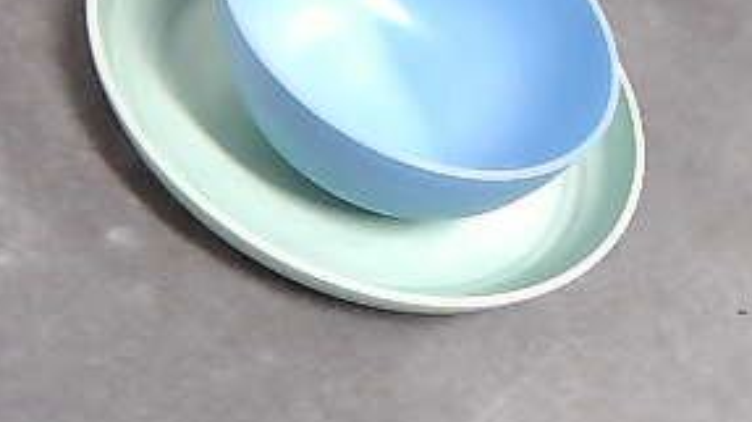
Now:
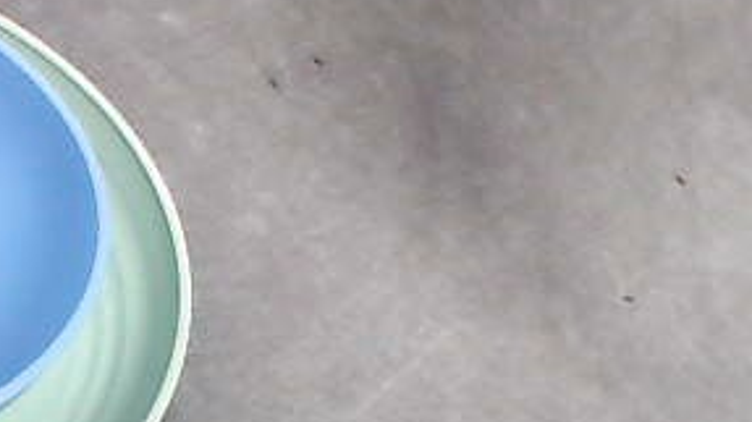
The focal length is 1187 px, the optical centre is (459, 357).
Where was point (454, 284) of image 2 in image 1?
[565, 300]
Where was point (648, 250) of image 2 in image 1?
out of view
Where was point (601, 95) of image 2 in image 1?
[711, 108]
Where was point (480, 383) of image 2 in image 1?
[593, 400]
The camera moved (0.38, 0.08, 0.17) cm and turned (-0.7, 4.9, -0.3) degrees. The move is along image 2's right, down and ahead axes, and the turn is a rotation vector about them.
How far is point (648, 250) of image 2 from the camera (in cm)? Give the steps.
Same point in image 1: out of view, so can't triangulate
Depth by eye ≈ 47.9 cm
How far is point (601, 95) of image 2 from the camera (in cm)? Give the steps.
Same point in image 1: (711, 108)
Lens distortion: small
With the camera's turn undone = (711, 108) rotated by (0.7, -4.9, 0.3) degrees = (608, 98)
Parallax in x = 608 - 601 = 7 px, too small to triangulate
Depth by eye ≈ 51.6 cm
